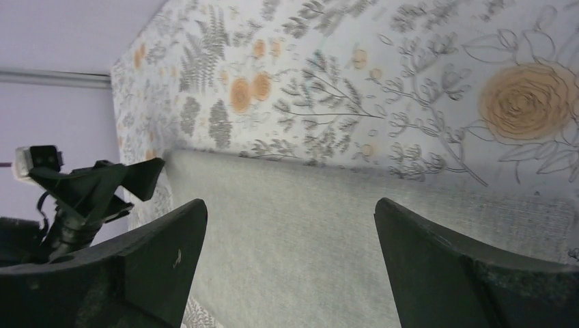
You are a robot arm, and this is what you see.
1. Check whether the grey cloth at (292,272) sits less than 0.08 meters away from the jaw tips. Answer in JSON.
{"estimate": false}
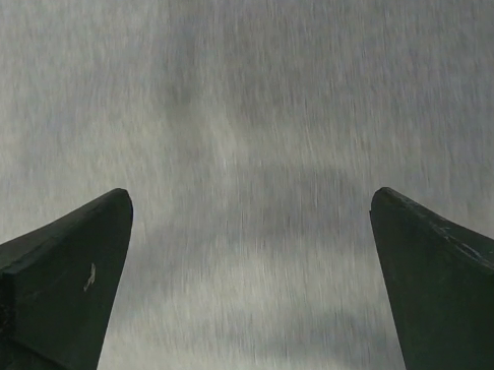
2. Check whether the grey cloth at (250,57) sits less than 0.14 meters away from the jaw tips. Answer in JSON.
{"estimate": true}
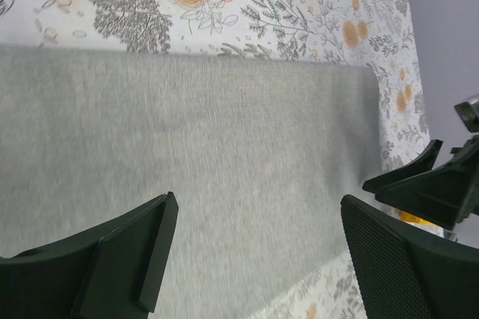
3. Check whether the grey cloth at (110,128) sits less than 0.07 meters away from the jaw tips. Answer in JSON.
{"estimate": false}
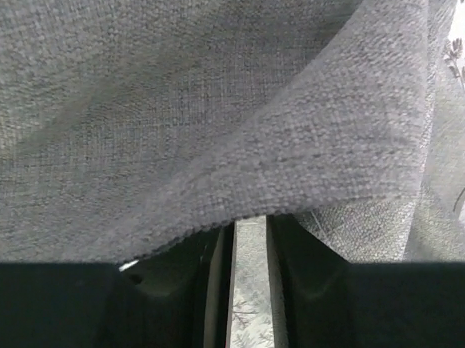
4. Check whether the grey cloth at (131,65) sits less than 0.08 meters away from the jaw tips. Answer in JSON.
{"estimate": true}
